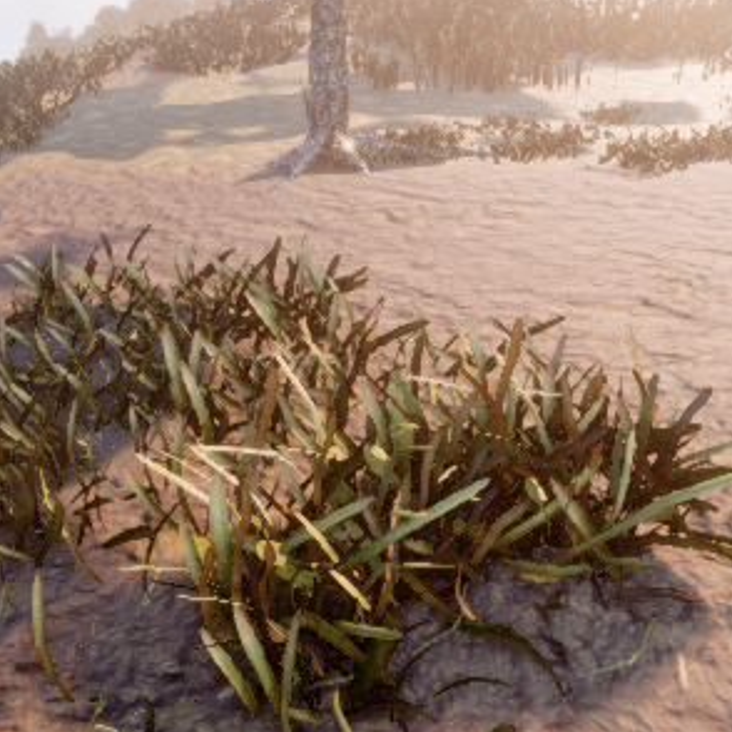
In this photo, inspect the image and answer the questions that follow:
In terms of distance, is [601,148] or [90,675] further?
[601,148]

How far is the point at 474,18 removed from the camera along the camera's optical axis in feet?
80.0

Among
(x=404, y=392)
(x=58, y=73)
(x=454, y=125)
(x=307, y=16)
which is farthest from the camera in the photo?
(x=307, y=16)

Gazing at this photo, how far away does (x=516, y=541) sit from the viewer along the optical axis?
16.2 feet

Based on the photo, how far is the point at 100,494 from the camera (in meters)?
5.33

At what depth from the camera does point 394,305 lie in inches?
333

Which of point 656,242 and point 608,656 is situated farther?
point 656,242

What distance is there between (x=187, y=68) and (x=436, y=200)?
14.8 meters

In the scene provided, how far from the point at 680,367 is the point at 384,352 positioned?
236 cm

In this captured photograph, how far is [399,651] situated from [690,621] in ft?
4.89

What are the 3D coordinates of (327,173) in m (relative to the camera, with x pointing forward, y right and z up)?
(13.96, -0.74, 3.49)

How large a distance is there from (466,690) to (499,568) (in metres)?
0.85

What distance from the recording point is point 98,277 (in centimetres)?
950

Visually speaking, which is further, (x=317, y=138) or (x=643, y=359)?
(x=317, y=138)

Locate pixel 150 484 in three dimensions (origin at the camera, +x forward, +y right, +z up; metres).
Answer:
(5.30, -1.46, -0.77)

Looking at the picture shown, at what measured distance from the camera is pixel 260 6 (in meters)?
27.8

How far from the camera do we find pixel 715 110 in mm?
16958

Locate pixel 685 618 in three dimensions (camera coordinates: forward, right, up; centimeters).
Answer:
(454, 155, -122)

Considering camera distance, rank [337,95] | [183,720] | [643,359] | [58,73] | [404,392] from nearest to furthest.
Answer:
[183,720]
[404,392]
[643,359]
[337,95]
[58,73]

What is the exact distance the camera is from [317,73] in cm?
1439

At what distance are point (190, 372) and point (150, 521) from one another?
4.05 feet

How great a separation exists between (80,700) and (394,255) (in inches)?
277

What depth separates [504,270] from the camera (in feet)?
30.7
